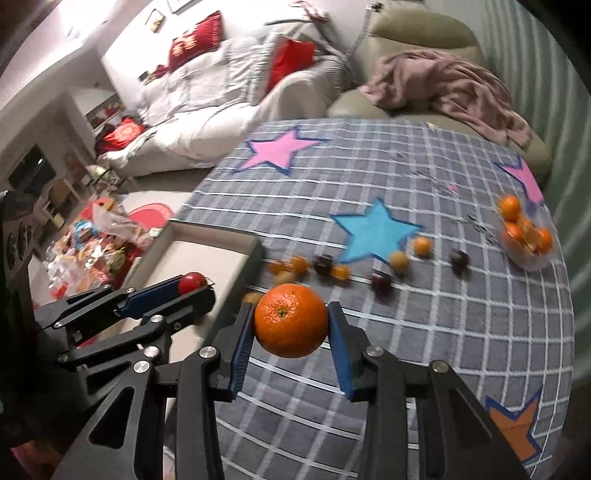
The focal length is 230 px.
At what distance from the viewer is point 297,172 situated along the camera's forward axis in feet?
1.373

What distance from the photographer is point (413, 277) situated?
24.1 cm

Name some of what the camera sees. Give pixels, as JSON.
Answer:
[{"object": "sofa", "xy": [206, 107]}]

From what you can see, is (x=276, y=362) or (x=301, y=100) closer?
(x=276, y=362)

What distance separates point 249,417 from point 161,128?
6.788 ft

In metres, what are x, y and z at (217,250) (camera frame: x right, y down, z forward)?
(-0.113, -0.004, 0.342)

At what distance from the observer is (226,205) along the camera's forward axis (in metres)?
0.412

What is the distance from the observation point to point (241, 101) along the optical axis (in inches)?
46.37

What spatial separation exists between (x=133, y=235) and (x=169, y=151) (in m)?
1.015

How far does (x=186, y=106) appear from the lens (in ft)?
5.216

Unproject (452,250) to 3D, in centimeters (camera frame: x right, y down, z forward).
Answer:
(21.3, -0.2, 24.4)

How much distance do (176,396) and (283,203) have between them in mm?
338

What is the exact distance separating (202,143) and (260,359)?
4.449ft

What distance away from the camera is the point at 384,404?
0.167ft

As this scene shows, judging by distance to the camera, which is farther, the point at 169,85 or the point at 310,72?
the point at 169,85

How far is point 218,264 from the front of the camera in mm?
325

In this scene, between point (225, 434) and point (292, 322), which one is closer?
point (292, 322)

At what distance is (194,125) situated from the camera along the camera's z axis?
121.9 cm
